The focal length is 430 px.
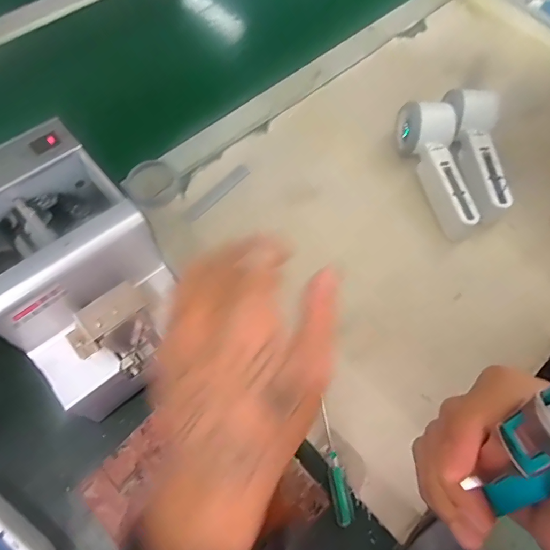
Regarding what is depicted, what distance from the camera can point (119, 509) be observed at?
316mm

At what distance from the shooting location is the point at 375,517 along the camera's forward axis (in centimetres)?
35.4

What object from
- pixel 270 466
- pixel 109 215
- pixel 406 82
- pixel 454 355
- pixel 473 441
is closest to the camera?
pixel 473 441

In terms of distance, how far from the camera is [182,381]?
226mm

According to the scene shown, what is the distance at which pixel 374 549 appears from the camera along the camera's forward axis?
34.5 centimetres

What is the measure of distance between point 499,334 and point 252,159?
1.069ft

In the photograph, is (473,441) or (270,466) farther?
(270,466)

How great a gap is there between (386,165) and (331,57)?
0.16m

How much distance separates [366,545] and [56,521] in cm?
25.2

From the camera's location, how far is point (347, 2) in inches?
50.64

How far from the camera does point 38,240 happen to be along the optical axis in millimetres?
327

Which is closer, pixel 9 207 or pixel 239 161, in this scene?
pixel 9 207

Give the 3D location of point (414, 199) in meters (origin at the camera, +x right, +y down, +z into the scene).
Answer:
(0.158, -0.085, 0.490)

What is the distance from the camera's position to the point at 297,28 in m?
1.40

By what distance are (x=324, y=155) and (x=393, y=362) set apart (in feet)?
0.88

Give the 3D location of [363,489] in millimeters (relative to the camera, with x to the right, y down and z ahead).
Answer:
(74, 181, 363)

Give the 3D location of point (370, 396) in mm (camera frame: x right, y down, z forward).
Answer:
(88, 113, 401)

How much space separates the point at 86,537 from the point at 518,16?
32.51 inches

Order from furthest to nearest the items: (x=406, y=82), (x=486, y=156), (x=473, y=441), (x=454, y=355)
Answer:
1. (x=406, y=82)
2. (x=486, y=156)
3. (x=454, y=355)
4. (x=473, y=441)

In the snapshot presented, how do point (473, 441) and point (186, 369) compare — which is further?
point (186, 369)

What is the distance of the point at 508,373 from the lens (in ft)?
0.64

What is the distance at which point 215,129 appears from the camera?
52.0cm

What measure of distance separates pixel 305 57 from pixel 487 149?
46.11 inches
